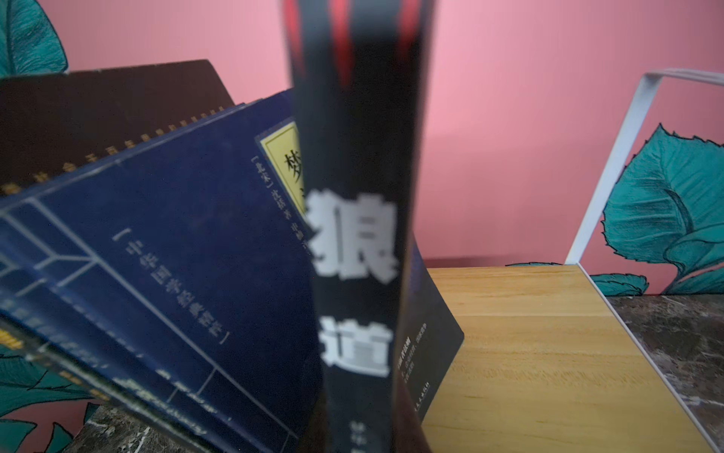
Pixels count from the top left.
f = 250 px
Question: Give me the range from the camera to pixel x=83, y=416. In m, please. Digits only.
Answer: 0.471

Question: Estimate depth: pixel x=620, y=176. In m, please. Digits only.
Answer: 0.352

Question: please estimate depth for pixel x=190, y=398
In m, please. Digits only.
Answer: 0.089

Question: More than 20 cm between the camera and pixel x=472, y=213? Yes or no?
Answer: yes

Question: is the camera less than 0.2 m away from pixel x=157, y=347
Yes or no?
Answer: yes

